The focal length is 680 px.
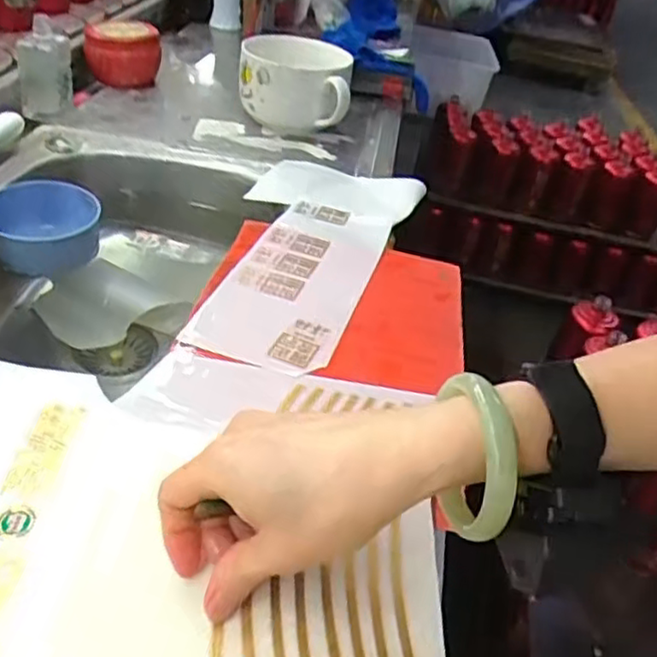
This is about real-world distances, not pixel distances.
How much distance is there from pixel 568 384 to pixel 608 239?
1.70 m

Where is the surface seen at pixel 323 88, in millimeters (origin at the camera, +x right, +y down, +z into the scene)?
(-6, -288, 816)

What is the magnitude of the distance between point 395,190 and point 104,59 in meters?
0.47

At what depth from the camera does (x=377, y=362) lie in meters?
0.51

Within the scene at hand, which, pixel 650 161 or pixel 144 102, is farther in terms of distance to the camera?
pixel 650 161

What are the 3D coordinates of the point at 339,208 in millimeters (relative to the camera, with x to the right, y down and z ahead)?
(12, -130, 733)

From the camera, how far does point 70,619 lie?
325 millimetres

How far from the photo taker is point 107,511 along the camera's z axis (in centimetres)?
37.8

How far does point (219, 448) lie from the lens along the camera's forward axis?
1.031ft

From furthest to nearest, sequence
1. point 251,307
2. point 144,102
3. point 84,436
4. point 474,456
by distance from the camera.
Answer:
point 144,102 > point 251,307 > point 84,436 > point 474,456

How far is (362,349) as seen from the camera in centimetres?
52.6

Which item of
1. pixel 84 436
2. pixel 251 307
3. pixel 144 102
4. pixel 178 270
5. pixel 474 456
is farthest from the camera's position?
pixel 144 102

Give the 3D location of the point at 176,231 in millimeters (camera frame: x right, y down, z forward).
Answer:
(-181, -115, 806)

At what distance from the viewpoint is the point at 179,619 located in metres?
0.33

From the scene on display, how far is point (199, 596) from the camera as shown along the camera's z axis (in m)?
0.34

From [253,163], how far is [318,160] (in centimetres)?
8.8

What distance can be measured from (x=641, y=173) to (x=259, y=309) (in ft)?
5.12

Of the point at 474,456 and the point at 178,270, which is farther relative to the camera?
the point at 178,270

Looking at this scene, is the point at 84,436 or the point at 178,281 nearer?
the point at 84,436

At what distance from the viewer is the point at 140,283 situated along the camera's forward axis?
710 mm

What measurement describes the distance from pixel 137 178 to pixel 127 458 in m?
0.47

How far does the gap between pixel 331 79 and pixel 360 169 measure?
0.11 m

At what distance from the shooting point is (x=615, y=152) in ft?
6.37
